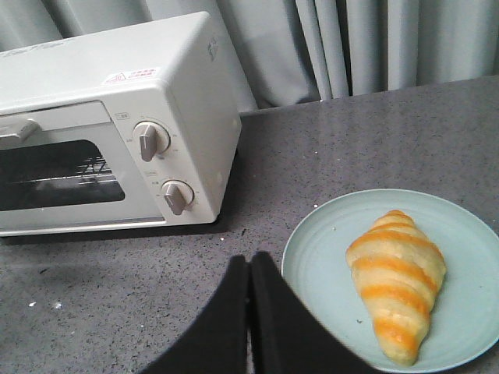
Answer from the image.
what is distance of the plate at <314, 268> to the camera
Estimated at 15.5 inches.
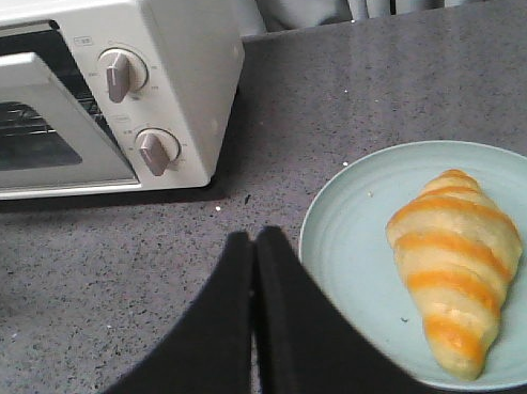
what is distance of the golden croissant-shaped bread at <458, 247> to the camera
Estimated at 12.9 inches.
